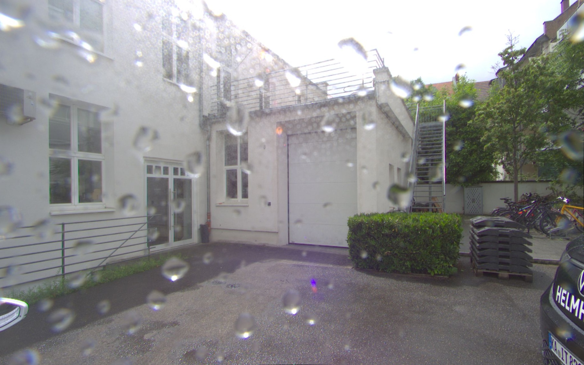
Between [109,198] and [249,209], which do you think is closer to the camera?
[109,198]

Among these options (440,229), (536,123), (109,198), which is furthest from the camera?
(536,123)

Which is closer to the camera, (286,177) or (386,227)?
(386,227)

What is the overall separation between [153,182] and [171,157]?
3297 mm

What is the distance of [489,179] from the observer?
1571 centimetres

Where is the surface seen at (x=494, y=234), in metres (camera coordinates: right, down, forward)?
(3.48, 0.77, 5.13)

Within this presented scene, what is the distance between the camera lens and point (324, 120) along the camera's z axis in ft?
28.9

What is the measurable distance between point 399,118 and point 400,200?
3.52 m

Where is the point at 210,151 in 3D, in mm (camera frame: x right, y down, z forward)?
(-2794, -1196, 10204)

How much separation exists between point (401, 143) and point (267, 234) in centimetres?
652

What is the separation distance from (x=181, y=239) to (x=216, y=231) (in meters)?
1.30

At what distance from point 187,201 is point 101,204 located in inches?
119

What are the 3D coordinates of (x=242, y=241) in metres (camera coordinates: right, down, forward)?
(-1.60, 1.64, 9.59)

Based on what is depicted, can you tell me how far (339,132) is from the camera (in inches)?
348

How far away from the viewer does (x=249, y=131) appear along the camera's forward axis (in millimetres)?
9470

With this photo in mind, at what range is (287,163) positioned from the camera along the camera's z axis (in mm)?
9554

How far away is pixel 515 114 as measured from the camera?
11771mm

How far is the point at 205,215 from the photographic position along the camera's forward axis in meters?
10.2

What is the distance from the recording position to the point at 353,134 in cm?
865

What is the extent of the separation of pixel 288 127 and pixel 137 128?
4298 millimetres

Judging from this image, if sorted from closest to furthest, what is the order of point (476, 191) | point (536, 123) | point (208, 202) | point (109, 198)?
1. point (109, 198)
2. point (208, 202)
3. point (536, 123)
4. point (476, 191)

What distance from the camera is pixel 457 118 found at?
16560 millimetres

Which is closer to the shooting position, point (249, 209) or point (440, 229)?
point (440, 229)
